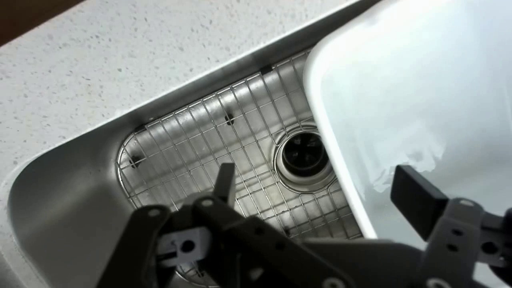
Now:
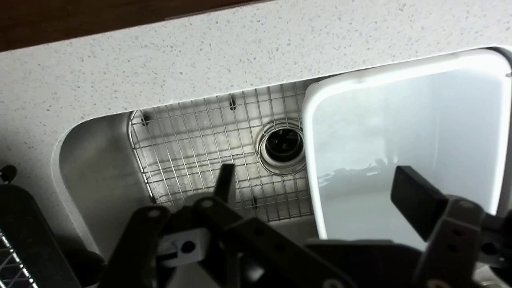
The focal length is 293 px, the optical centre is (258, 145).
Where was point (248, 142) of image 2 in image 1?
[261, 161]
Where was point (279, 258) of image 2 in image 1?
on the gripper
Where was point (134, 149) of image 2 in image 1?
[129, 197]
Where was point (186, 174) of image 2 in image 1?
hidden
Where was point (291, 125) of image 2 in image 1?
[307, 126]
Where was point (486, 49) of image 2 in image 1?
out of view
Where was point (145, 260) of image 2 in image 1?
on the gripper
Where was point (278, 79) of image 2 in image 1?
[252, 43]
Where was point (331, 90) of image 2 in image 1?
[336, 47]
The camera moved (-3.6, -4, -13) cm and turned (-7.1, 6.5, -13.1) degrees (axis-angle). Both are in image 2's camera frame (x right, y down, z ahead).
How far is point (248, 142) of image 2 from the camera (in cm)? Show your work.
In image 1: (261, 161)
Lens distortion: small
Corrected for the turn = (261, 161) rotated by (7.1, -6.5, 13.1) degrees = (228, 121)
Parallax in y = 121 − 142 = -21 px
Pixels from centre = 121 − 145 = -24 px
Depth = (focal length × move down − pixels from centre × move ahead) / parallax = (293 × (-4) − (-24) × (-13)) / (-21) = (-1172 − 312) / (-21) = -1484 / (-21) = 70.7 cm
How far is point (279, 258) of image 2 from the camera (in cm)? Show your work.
In image 1: it moves with the camera, so can't triangulate
Depth ≈ 8.1 cm
